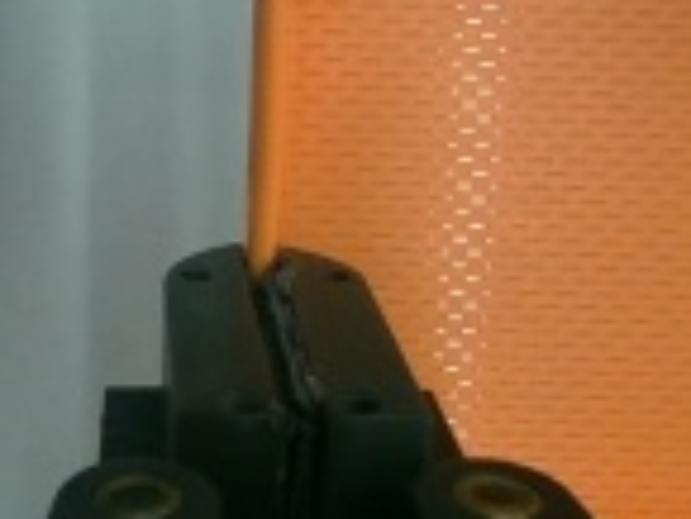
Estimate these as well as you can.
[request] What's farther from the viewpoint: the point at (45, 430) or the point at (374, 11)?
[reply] I'd go with the point at (45, 430).
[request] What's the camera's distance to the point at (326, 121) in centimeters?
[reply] Depth: 9.6 cm.
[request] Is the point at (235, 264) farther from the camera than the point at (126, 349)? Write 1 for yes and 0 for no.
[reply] 0
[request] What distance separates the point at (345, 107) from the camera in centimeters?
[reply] 9.6 cm, roughly.
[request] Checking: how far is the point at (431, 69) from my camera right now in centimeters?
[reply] 9.6 cm from the camera.
